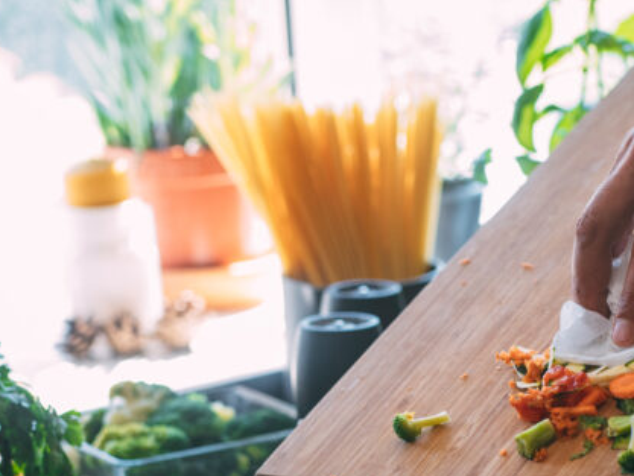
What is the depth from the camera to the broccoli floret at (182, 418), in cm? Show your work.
Opposite edges: (146, 422), (228, 422)
Actual span parallel to the image plane ≈ 7.9 cm
Span in pixels = 228 - 146 = 82 px
Focal length ≈ 1410 px
Distance from the camera = focal length · actual span / span in pixels = 1410 · 7.9 / 82 = 135.8 cm
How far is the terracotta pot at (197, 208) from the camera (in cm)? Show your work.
Opposite edges: (182, 148), (182, 269)
Actual span parallel to the image plane ≈ 16.6 cm
Span in pixels = 269 - 148 = 121 px
Distance from the camera = focal length · actual span / span in pixels = 1410 · 16.6 / 121 = 193.4 cm
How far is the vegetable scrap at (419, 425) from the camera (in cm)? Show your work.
Opposite edges: (392, 422), (448, 421)
Actual span parallel to the image plane ≈ 3.9 cm
Span in pixels = √((448 - 392)² + (422 - 421)²) = 56 px
Distance from the camera = focal length · actual span / span in pixels = 1410 · 3.9 / 56 = 98.2 cm
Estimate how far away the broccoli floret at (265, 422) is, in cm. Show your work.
Opposite edges: (226, 429), (296, 418)
Actual span parallel to the image plane ≈ 6.8 cm
Span in pixels = √((296 - 226)² + (429 - 418)²) = 71 px
Distance from the camera = focal length · actual span / span in pixels = 1410 · 6.8 / 71 = 135.0 cm
